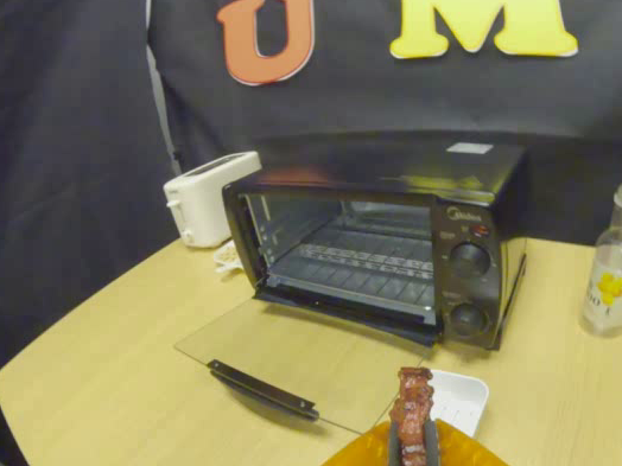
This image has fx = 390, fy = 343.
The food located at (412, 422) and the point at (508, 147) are 0.502 metres apart.
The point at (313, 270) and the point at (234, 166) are 0.417 metres apart.
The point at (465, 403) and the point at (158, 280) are 0.681 metres apart.
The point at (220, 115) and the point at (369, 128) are 0.416 metres apart.
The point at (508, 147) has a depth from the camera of 0.494 metres.
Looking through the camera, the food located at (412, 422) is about 0.122 metres away.
